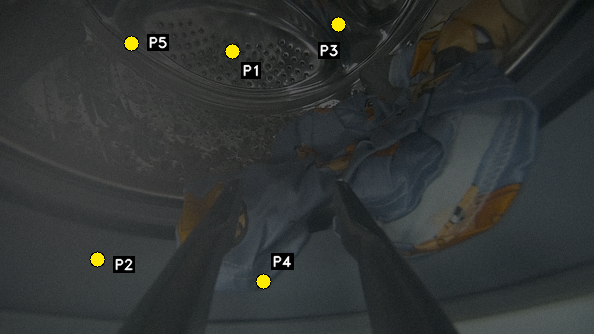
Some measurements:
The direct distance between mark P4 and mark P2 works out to 3.9 in.
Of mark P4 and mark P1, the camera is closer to mark P4.
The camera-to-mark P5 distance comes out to 12.5 in.
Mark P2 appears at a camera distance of 5.0 in.
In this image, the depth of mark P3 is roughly 12.5 in.
